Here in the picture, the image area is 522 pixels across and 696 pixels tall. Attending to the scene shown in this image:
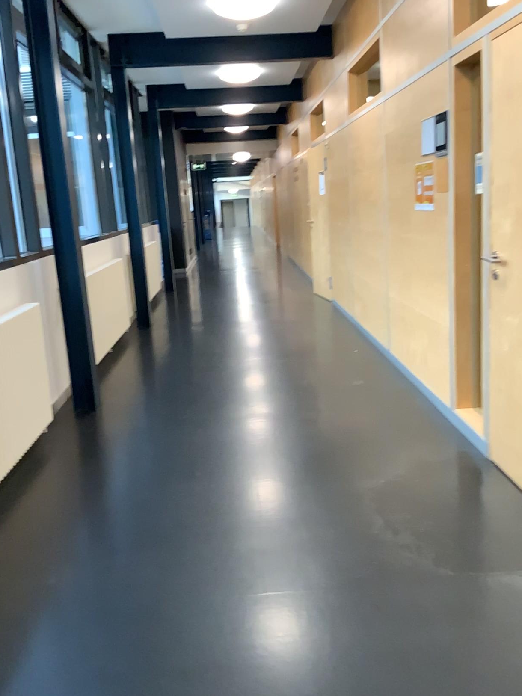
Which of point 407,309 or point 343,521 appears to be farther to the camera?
point 407,309

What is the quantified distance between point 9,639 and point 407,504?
1690mm

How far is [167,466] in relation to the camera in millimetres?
3675

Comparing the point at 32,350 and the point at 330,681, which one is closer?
the point at 330,681

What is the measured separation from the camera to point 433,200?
13.5 ft

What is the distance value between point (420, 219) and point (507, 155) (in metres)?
1.44

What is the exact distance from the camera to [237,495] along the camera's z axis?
327 cm

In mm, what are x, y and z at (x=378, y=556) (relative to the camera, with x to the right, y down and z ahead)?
(455, 803, 2648)

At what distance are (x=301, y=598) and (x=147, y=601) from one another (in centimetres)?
55

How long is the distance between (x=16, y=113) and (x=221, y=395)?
89.7 inches

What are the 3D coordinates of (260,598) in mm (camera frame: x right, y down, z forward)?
(-3, 880, 2426)

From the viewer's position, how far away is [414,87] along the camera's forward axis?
4.08 m

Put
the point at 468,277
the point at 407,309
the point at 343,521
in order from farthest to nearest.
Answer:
the point at 407,309 → the point at 468,277 → the point at 343,521

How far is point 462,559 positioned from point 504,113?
6.01ft

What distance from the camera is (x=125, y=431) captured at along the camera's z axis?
4.26m

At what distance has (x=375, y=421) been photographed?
4.14 meters

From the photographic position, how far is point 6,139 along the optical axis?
4.22 m

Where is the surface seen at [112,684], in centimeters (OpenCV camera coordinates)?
(-44, 99, 204)

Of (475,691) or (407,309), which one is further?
(407,309)

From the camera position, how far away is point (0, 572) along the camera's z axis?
2.72 meters

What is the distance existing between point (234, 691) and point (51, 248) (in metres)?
3.39

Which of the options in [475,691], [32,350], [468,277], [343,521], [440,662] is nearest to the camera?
[475,691]

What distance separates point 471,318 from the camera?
386cm
